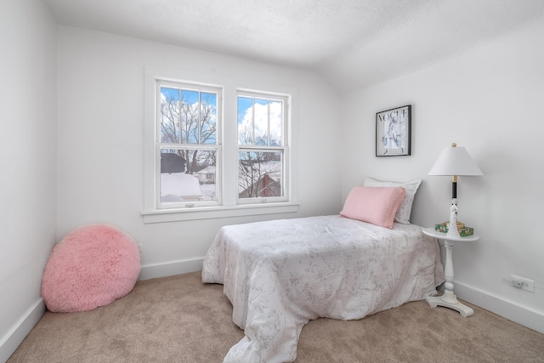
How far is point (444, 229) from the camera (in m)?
2.137
